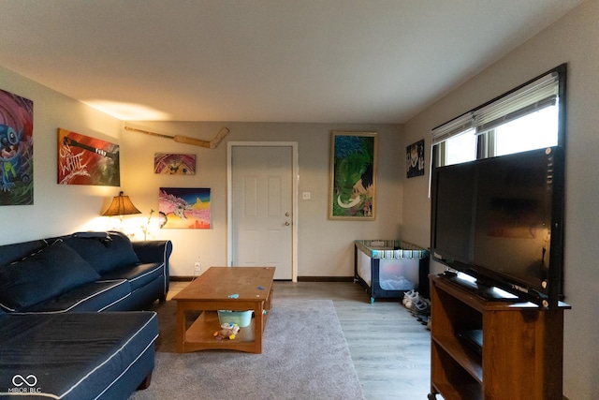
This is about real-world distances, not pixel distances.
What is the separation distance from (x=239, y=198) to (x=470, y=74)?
3015mm

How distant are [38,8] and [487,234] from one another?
2717 millimetres

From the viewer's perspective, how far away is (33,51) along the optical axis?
1.98 metres

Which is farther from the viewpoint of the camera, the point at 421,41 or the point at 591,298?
the point at 421,41

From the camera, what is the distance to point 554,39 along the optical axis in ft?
5.29

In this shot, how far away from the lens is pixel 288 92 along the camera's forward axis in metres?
2.73

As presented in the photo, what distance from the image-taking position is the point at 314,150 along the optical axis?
153 inches

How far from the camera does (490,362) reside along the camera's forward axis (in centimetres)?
116

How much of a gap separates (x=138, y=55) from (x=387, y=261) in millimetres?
3083

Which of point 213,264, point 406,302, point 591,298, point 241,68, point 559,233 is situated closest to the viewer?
point 559,233

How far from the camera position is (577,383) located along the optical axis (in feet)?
4.79

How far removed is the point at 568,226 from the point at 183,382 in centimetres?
250

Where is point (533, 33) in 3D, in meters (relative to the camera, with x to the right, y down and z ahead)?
(1.48, -1.06, 1.72)

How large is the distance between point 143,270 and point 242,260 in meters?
1.46

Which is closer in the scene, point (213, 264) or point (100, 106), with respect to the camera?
point (100, 106)

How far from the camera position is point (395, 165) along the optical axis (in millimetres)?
3902

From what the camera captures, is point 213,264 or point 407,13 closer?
point 407,13

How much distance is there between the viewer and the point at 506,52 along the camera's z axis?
77.0 inches

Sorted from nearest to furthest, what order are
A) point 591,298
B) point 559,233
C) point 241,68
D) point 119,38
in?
point 559,233 < point 591,298 < point 119,38 < point 241,68

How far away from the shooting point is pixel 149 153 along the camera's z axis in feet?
12.6

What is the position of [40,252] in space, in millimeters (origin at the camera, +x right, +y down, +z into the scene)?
(-2080, 421, 2176)

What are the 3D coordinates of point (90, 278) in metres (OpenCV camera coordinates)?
(-1.77, 0.67, 2.29)

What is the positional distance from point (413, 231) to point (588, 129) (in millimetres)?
2231
